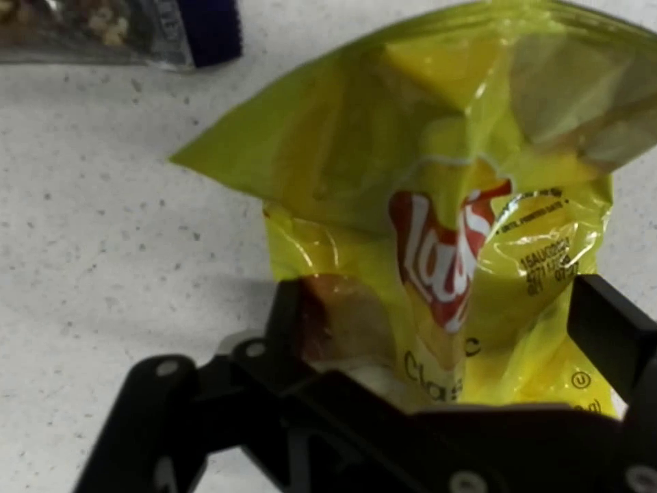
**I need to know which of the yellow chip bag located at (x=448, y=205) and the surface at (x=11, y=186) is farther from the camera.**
The surface at (x=11, y=186).

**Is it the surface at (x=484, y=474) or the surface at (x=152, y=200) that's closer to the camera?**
The surface at (x=484, y=474).

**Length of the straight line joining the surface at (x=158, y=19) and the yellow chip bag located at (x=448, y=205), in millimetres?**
92 mm.

